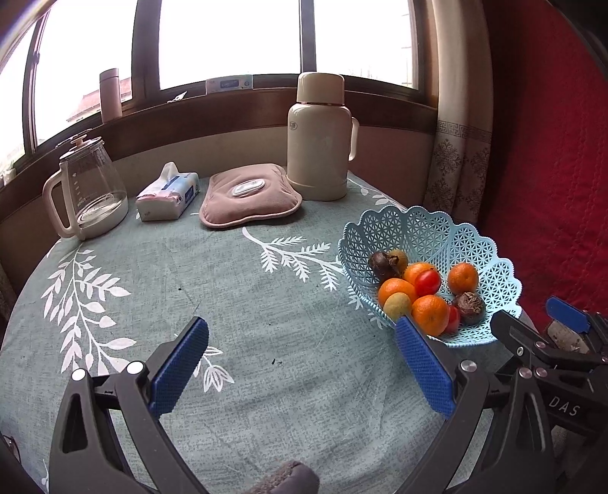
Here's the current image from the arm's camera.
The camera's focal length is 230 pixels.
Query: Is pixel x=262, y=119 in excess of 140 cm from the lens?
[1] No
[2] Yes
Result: 1
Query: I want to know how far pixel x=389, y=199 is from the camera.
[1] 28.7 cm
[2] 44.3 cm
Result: 2
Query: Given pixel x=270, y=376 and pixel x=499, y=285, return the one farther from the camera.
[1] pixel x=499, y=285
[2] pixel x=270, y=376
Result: 1
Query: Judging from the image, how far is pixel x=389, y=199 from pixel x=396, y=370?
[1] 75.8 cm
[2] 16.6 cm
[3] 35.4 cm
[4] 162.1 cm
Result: 3
